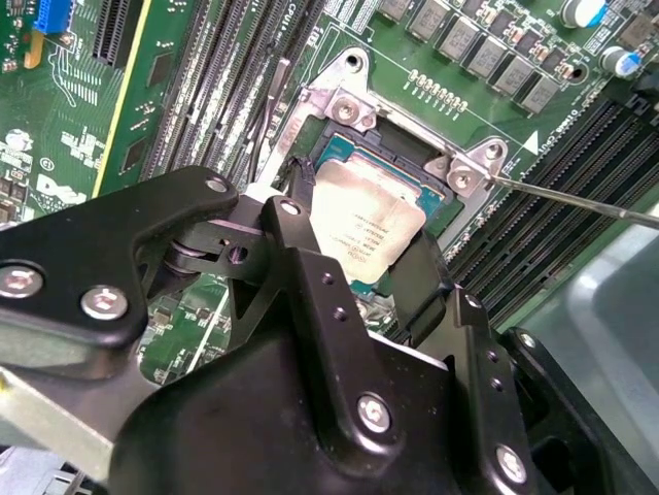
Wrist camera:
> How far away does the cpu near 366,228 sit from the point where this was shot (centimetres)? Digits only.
14.9
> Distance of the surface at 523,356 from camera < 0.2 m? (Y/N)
Y
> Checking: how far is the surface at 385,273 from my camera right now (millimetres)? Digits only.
168
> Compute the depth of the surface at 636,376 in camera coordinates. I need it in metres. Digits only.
0.129
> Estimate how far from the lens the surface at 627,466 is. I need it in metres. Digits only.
0.088
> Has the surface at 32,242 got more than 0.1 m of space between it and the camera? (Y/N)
N
